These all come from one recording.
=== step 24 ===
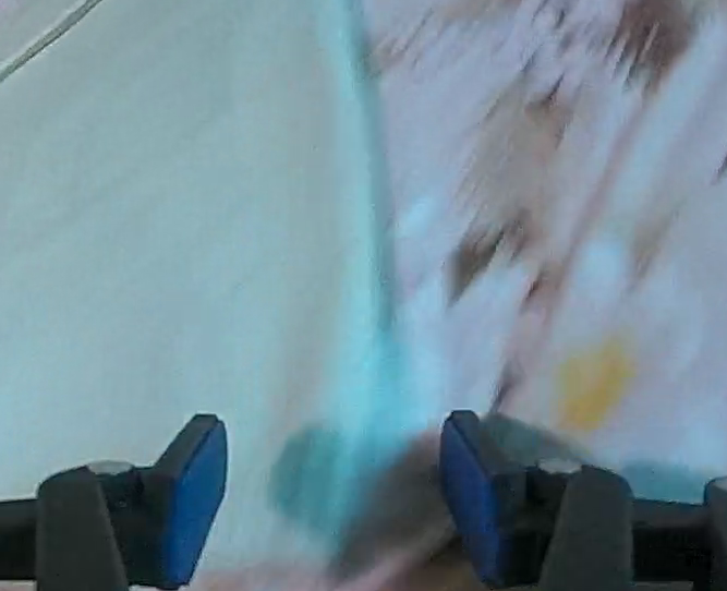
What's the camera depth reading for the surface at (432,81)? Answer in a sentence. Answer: Seen from the camera, the surface at (432,81) lies at a depth of 20.6 centimetres.
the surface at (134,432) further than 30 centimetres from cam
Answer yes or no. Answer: No
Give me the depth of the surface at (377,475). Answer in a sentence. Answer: Seen from the camera, the surface at (377,475) lies at a depth of 15.0 centimetres.
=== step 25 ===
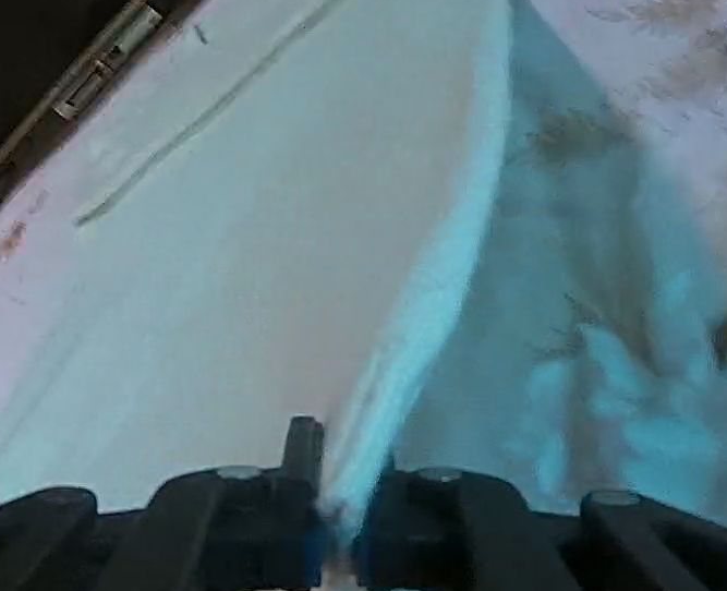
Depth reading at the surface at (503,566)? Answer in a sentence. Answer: The surface at (503,566) appears at a camera distance of 7.8 centimetres.
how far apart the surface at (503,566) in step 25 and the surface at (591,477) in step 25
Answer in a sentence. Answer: A straight line from the surface at (503,566) in step 25 to the surface at (591,477) in step 25 would be 9.4 centimetres long.
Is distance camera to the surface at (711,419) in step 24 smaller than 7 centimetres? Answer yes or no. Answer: No
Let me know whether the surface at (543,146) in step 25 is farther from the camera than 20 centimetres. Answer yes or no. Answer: Yes
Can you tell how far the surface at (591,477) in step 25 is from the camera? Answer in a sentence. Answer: The distance from the camera to the surface at (591,477) in step 25 is 16.5 centimetres.
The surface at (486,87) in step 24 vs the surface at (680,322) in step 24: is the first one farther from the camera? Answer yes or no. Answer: Yes
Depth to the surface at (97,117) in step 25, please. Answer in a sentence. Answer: Relative to the camera, the surface at (97,117) in step 25 sits at a depth of 75.9 centimetres.
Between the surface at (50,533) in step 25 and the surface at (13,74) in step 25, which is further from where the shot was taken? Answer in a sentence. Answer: From the camera's viewpoint, the farther of the surface at (13,74) in step 25 and the surface at (50,533) in step 25 is the surface at (13,74) in step 25.
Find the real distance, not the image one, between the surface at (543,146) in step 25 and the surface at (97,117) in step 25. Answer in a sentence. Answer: From the surface at (543,146) in step 25 to the surface at (97,117) in step 25 it is 62.5 centimetres.
